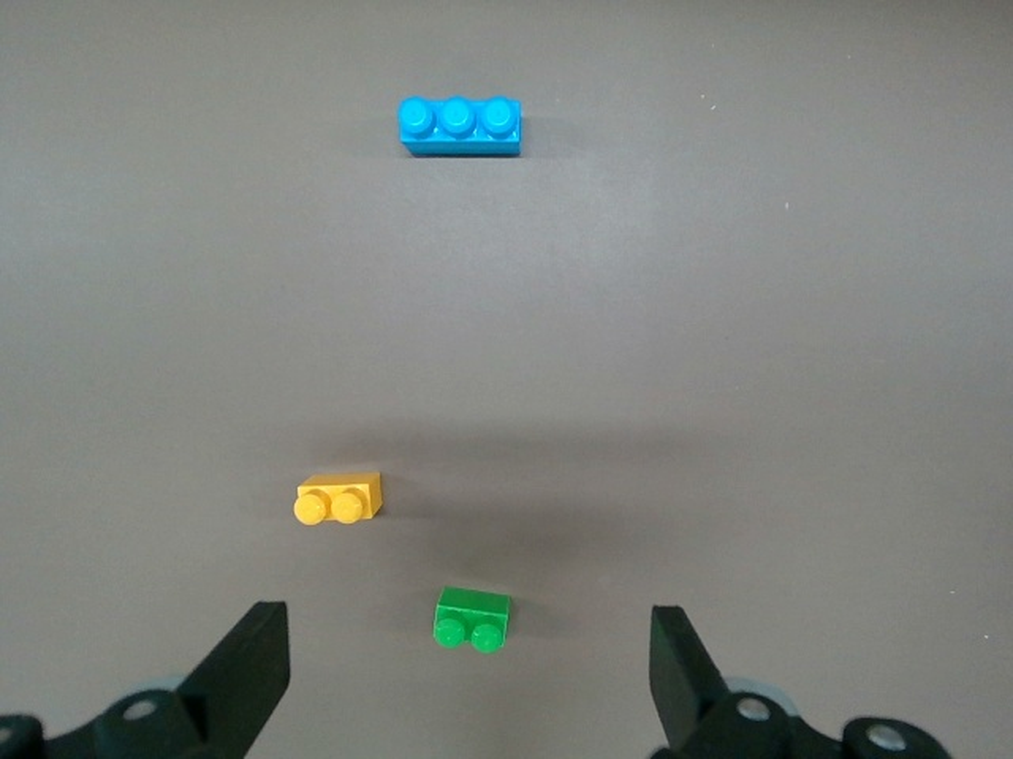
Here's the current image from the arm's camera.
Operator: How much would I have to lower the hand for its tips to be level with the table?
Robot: 381mm
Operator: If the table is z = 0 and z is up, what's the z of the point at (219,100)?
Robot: 0mm
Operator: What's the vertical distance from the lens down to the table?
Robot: 535mm
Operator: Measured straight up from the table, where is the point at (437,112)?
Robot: 48mm
